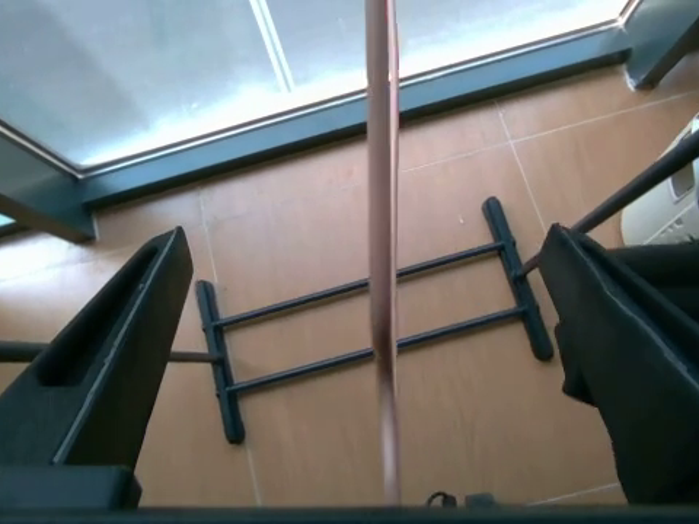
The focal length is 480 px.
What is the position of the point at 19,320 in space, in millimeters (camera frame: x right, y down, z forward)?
(-1009, 181, 1413)

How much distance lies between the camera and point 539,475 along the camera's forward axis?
1.194 metres

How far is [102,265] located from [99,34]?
0.714 metres

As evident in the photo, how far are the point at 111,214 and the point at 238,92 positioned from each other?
563 millimetres

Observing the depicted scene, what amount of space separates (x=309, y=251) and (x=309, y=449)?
545mm

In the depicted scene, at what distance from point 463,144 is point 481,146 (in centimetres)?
5.2

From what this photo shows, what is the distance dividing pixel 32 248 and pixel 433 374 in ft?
4.224

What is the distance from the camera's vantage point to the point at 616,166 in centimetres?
140.2

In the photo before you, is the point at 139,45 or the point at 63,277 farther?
the point at 63,277

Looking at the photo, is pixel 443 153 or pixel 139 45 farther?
pixel 443 153

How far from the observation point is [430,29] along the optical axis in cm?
135.5

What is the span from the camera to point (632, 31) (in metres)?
1.429

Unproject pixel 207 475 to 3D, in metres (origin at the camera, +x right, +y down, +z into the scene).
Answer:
(-0.378, 0.571, 1.251)

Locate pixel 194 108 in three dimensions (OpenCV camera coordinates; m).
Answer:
(-0.445, -0.442, 1.352)

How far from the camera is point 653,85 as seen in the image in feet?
4.801

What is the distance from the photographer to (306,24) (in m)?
1.182

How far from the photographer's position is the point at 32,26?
0.885 meters

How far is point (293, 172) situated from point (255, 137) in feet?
0.537

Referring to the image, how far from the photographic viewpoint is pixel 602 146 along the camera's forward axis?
1434 millimetres

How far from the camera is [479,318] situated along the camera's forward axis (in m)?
1.293
